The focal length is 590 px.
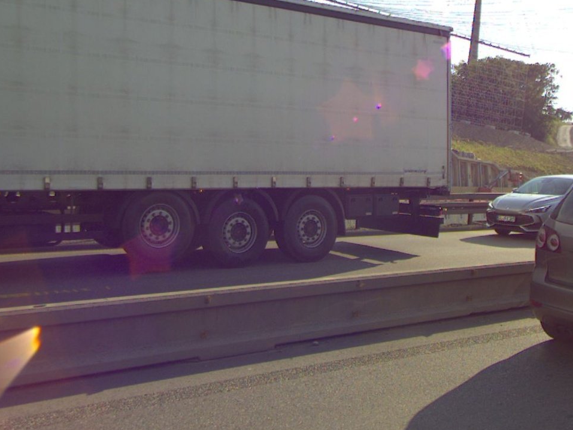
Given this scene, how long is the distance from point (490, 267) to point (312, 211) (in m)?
5.51

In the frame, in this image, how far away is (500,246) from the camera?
14.0 ft

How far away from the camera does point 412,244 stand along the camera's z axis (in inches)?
450

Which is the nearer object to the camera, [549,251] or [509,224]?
[549,251]

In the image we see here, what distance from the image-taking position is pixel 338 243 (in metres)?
11.2

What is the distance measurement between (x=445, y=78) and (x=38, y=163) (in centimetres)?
735

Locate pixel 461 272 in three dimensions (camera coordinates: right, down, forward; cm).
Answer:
(181, 57, 618)

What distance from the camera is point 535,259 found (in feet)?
13.6

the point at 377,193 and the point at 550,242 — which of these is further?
the point at 377,193

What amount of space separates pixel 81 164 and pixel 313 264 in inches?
142

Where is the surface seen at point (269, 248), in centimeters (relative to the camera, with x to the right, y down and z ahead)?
(-28, 55, 1014)

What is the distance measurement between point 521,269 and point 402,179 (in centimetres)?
638

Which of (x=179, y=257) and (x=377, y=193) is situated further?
(x=377, y=193)

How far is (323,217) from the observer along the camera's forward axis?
9766 mm

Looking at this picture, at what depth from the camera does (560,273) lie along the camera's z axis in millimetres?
3818

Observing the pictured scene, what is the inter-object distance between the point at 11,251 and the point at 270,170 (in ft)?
14.3

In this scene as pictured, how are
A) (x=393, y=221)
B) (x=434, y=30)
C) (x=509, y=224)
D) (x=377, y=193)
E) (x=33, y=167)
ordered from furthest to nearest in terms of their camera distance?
1. (x=393, y=221)
2. (x=434, y=30)
3. (x=377, y=193)
4. (x=33, y=167)
5. (x=509, y=224)

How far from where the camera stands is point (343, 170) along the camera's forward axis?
9800mm

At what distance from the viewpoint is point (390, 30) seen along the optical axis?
33.5 ft

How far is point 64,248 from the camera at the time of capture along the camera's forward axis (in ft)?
32.4

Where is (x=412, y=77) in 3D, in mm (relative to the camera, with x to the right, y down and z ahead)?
(2292, -2389, 10523)

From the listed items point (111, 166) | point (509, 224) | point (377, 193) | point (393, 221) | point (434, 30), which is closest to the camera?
point (509, 224)

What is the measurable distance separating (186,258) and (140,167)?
157cm
